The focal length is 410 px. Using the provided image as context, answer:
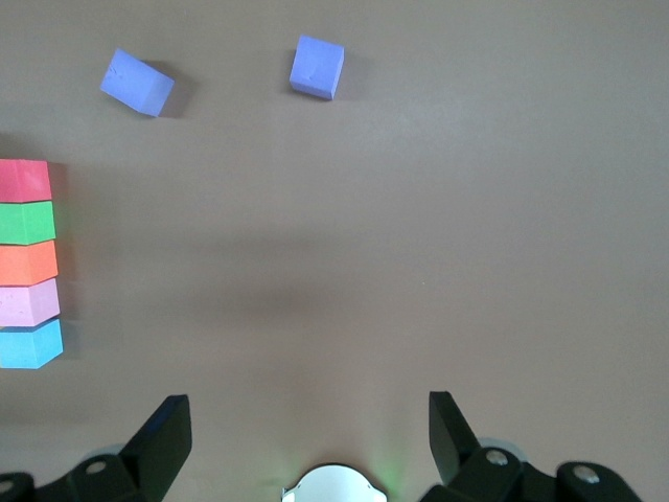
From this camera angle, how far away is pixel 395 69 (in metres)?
0.587

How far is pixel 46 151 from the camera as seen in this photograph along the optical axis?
62.0cm

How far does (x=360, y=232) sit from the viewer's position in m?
0.637

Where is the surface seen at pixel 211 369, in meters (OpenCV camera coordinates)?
(-0.214, 0.200, 0.689)

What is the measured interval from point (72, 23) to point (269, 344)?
1.854 ft

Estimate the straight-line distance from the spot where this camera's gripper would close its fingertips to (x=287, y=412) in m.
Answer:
0.587

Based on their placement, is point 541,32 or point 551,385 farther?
point 551,385

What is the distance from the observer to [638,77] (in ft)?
1.914

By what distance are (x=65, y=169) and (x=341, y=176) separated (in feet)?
1.413

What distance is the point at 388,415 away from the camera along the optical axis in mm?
701

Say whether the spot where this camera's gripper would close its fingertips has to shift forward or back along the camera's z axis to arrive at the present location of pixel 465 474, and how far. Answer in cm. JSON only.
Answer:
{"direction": "back", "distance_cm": 6.0}

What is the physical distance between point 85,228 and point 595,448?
944 millimetres

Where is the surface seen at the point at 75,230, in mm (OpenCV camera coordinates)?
(-420, -36, 644)

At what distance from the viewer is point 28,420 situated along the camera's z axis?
0.716 meters

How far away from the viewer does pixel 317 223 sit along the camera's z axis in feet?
2.084

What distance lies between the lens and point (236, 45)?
584 millimetres

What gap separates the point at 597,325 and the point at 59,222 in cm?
89.1

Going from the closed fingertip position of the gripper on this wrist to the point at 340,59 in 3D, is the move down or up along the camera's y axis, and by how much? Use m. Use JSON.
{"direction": "up", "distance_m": 0.316}

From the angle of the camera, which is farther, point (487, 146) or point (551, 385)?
point (551, 385)

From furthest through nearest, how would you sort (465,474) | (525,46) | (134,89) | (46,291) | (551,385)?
(551,385), (46,291), (525,46), (134,89), (465,474)

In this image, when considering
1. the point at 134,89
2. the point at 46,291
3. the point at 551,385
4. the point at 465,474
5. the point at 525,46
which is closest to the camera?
the point at 465,474

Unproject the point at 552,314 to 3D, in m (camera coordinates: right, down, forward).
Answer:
(0.353, 0.101, 0.659)

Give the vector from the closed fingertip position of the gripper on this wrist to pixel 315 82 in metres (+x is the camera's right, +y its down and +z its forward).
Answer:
(-0.018, -0.288, 0.376)

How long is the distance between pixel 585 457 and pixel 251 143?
0.785 m

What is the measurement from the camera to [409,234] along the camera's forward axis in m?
0.636

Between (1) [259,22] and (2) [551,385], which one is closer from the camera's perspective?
(1) [259,22]

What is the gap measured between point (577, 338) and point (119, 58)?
0.809m
